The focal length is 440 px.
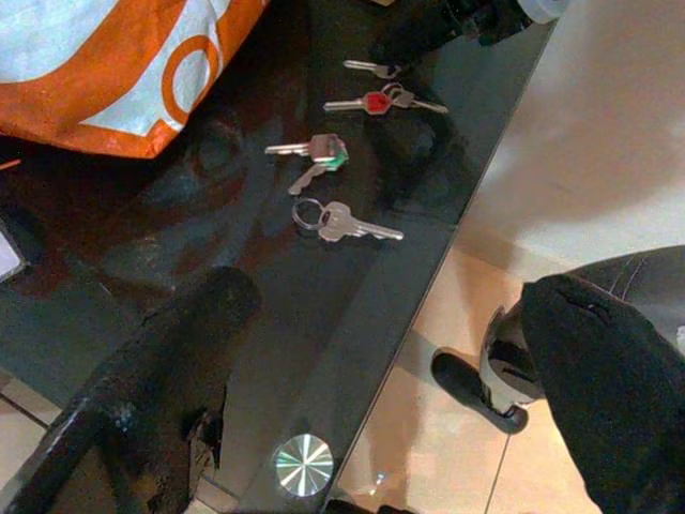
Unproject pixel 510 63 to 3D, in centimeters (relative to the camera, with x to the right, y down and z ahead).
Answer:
(13.8, -16.3, 35.9)

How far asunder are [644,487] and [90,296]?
10.87 inches

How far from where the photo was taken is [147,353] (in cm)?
6.5

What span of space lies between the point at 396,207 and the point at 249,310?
0.207 m

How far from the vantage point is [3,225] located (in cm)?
27.2

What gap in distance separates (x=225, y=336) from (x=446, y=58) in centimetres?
34.6

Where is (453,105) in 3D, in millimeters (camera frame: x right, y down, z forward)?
(84, -119, 335)

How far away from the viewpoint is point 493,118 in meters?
0.332

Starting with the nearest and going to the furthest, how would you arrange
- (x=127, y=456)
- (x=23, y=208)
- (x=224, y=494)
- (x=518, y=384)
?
(x=127, y=456) < (x=224, y=494) < (x=23, y=208) < (x=518, y=384)

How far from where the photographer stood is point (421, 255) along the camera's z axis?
10.97 inches

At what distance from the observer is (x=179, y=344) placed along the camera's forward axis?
69 mm

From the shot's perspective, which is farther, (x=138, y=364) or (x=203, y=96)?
(x=203, y=96)

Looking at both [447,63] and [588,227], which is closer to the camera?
[447,63]

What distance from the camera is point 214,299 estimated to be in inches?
3.27

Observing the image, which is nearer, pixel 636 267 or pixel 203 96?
pixel 203 96

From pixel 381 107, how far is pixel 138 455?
0.306 m

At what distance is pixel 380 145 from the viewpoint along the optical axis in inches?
12.37

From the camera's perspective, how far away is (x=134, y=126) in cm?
27.6

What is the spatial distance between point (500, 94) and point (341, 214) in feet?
0.572

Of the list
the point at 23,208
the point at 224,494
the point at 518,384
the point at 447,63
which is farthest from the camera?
the point at 518,384

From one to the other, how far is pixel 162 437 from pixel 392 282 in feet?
0.702

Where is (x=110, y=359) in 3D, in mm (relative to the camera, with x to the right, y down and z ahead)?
(-36, 15, 66)

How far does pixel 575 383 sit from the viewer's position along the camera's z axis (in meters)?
0.080
